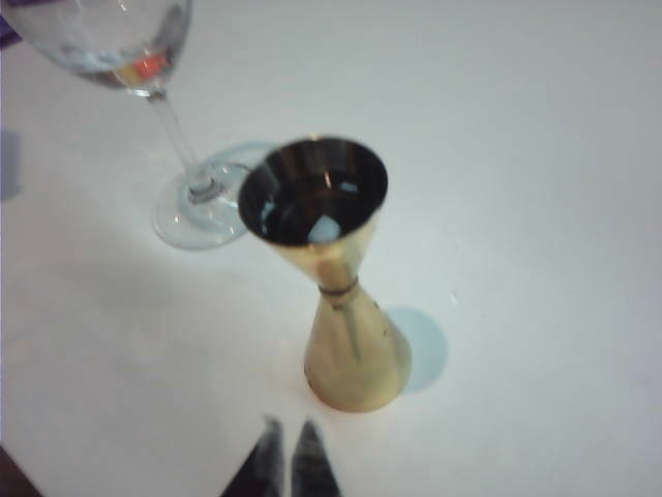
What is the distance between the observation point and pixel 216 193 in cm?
29.9

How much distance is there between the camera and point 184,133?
1.169ft

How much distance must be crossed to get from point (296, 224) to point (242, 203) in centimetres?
2.1

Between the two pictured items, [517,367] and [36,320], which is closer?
[517,367]

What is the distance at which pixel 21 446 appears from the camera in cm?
22.5

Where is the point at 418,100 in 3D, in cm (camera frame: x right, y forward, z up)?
(6.0, 34.5, 10.7)

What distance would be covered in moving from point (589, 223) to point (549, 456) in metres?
0.131

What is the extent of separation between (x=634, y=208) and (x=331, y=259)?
215mm

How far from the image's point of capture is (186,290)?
0.268m

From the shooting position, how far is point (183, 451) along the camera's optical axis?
21.4 cm

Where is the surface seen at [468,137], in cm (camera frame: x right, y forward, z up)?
(8.8, 31.6, 7.3)

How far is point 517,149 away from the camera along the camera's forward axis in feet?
0.992

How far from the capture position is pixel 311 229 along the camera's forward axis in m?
0.151

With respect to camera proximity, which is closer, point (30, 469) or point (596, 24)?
point (30, 469)

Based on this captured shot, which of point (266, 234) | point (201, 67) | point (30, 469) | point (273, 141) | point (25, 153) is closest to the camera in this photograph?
point (266, 234)

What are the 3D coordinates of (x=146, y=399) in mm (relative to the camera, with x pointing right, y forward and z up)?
(-93, 232, -74)

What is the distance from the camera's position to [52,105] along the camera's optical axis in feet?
1.318

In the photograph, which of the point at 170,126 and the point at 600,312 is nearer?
the point at 600,312

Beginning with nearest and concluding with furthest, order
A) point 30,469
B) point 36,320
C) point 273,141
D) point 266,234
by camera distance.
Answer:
point 266,234 < point 30,469 < point 36,320 < point 273,141

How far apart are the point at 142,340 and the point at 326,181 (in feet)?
0.526

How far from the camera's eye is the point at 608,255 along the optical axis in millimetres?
248

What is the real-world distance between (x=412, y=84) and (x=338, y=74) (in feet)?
0.200

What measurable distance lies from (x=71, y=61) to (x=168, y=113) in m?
0.061
